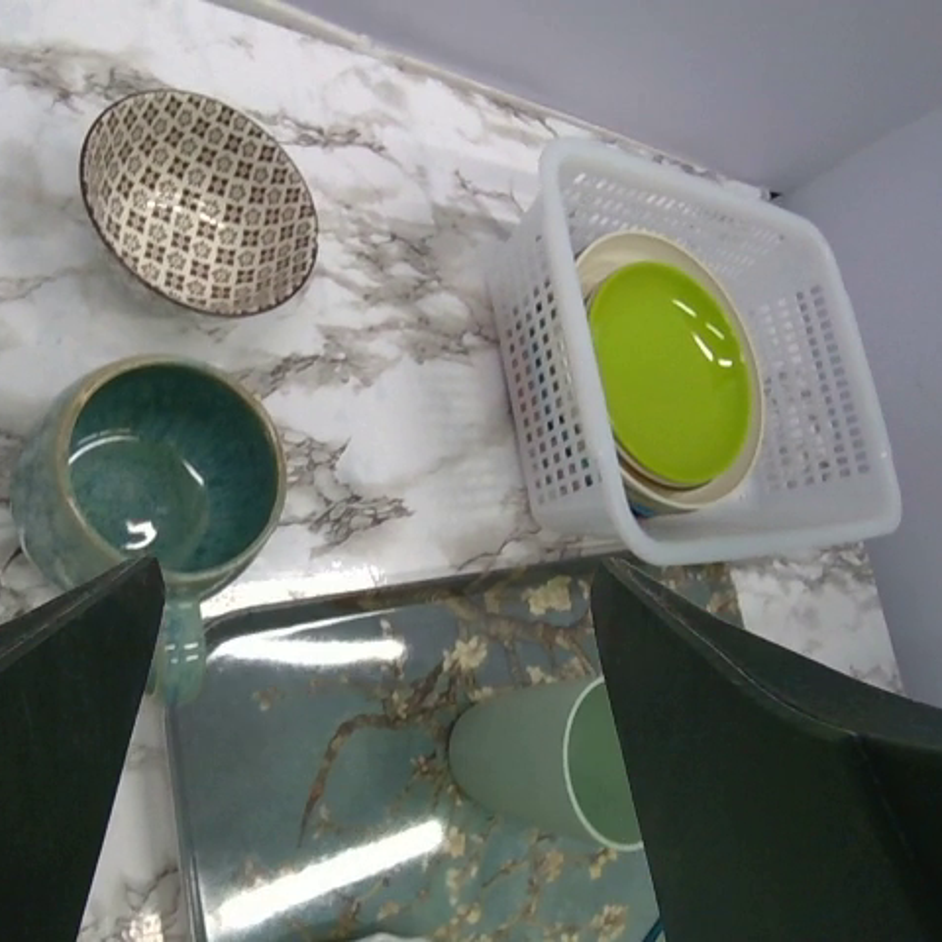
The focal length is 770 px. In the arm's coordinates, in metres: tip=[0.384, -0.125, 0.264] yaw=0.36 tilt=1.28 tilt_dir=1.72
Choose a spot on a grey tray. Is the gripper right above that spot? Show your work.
Grey tray: at (326, 819)
Spot straight below the gripper: (87, 674)
Error right in the picture ~ 0.122 m
Error up in the picture ~ -0.064 m
Picture right, in the arm's axes = (cos(yaw), sin(yaw)) = (cos(0.36), sin(0.36)) = (0.936, 0.352)
Picture up, in the arm's axes = (-sin(yaw), cos(yaw)) = (-0.352, 0.936)
Move = error right * picture right + error up * picture up = 0.122 * (0.936, 0.352) + (-0.064) * (-0.352, 0.936) = (0.137, -0.017) m
Goal = tip + move = (0.384, -0.125) + (0.137, -0.017) = (0.521, -0.142) m
Distance to move = sqrt(0.137**2 + (-0.017)**2) = 0.138 m
Lined up (within 0.02 m)? 0.138 >= 0.02, so no
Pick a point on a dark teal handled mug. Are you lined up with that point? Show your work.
Dark teal handled mug: at (156, 460)
Spot straight below the gripper: (87, 674)
Error right in the picture ~ 0.017 m
Error up in the picture ~ 0.101 m
Picture right, in the arm's axes = (cos(yaw), sin(yaw)) = (cos(0.36), sin(0.36)) = (0.936, 0.352)
Picture up, in the arm's axes = (-sin(yaw), cos(yaw)) = (-0.352, 0.936)
Move = error right * picture right + error up * picture up = 0.017 * (0.936, 0.352) + 0.101 * (-0.352, 0.936) = (-0.020, 0.101) m
Goal = tip + move = (0.384, -0.125) + (-0.020, 0.101) = (0.364, -0.024) m
Distance to move = sqrt((-0.020)**2 + 0.101**2) = 0.103 m
Lined up (within 0.02 m)? 0.103 >= 0.02, so no
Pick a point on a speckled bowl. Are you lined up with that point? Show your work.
Speckled bowl: at (195, 197)
Spot straight below the gripper: (87, 674)
Error right in the picture ~ 0.018 m
Error up in the picture ~ 0.249 m
Picture right, in the arm's axes = (cos(yaw), sin(yaw)) = (cos(0.36), sin(0.36)) = (0.936, 0.352)
Picture up, in the arm's axes = (-sin(yaw), cos(yaw)) = (-0.352, 0.936)
Move = error right * picture right + error up * picture up = 0.018 * (0.936, 0.352) + 0.249 * (-0.352, 0.936) = (-0.071, 0.239) m
Goal = tip + move = (0.384, -0.125) + (-0.071, 0.239) = (0.313, 0.114) m
Distance to move = sqrt((-0.071)**2 + 0.239**2) = 0.249 m
Lined up (within 0.02 m)? 0.249 >= 0.02, so no
